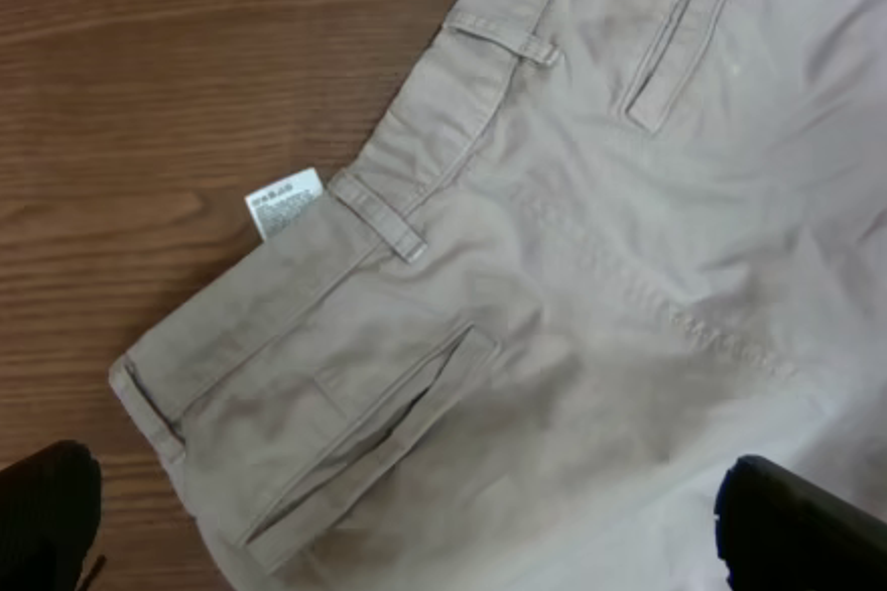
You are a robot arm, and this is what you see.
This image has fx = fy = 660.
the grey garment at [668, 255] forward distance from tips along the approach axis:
21.8 cm
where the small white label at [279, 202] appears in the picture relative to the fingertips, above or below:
Above
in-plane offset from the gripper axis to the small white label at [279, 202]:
Left 6.5 cm / down 4.9 cm
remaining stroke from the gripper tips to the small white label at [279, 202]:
22.7 cm
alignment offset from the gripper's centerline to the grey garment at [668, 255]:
Right 12.6 cm / down 7.3 cm
